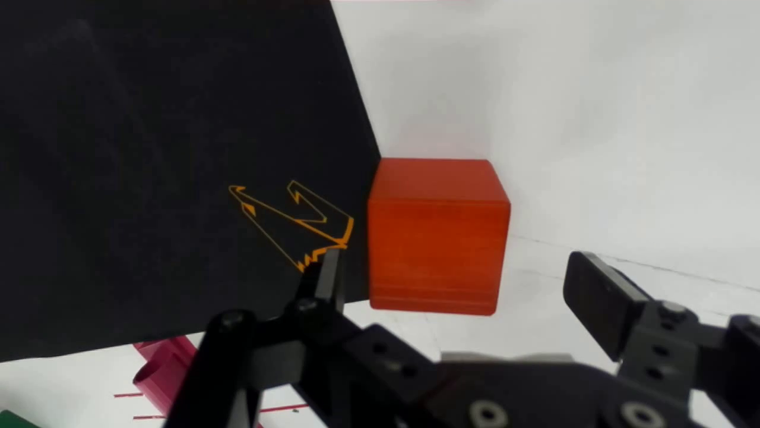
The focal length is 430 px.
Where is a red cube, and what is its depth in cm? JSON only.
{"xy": [438, 255], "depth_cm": 16.3}
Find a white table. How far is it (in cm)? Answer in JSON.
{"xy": [623, 119], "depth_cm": 18.7}
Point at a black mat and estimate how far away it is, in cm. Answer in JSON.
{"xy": [178, 149], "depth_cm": 21.9}
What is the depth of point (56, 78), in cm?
21.1
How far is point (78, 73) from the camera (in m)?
0.208
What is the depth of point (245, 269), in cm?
24.9
